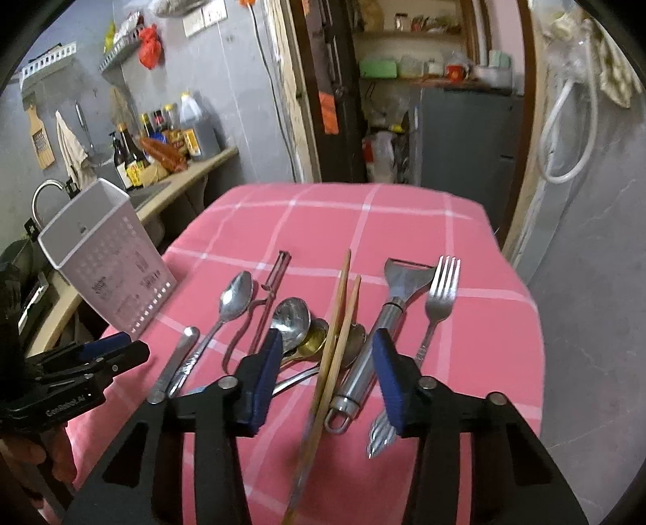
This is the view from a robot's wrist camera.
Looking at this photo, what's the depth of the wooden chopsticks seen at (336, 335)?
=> 7.5 inches
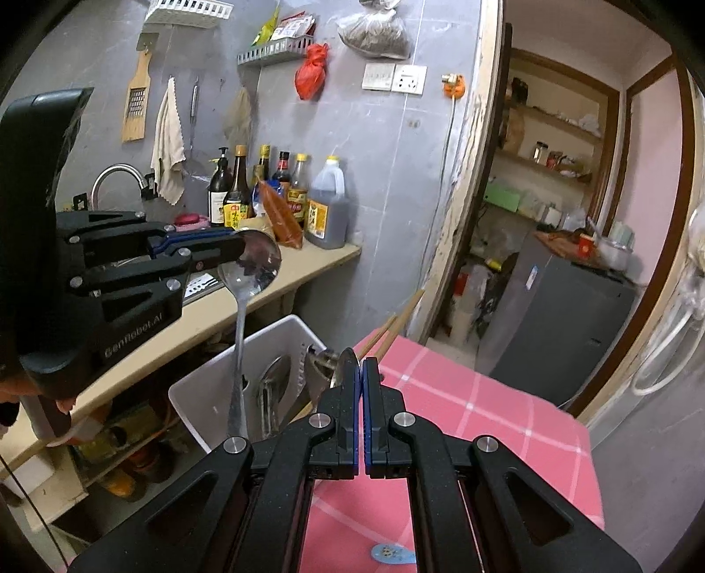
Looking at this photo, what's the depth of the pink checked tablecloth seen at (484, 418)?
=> 12.4 inches
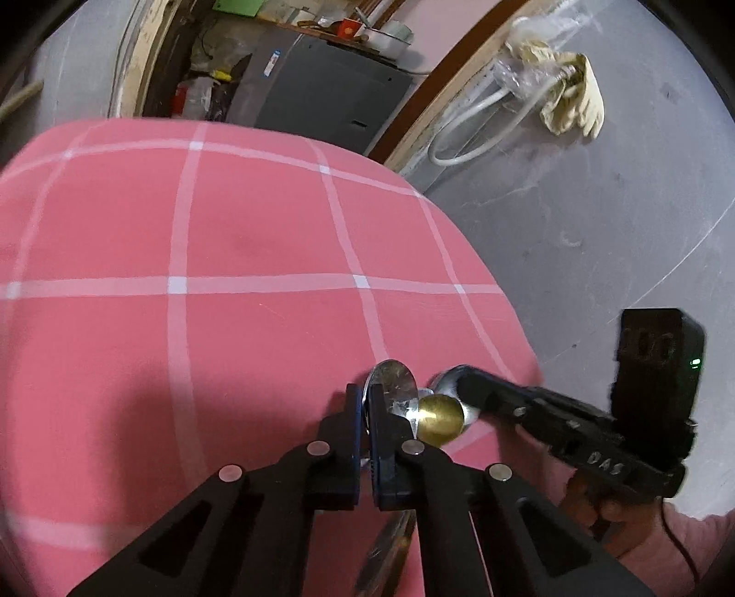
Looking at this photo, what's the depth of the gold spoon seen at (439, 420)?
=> 4.8 inches
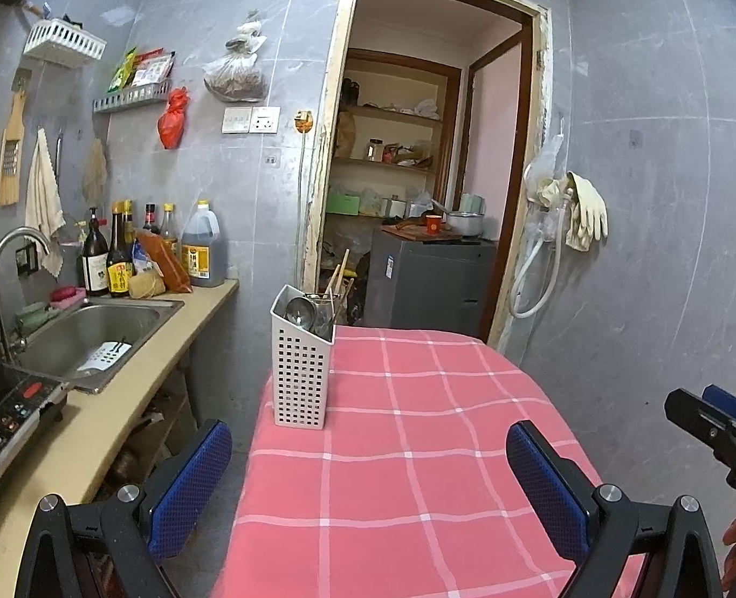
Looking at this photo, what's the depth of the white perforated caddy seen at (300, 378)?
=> 15.8 inches
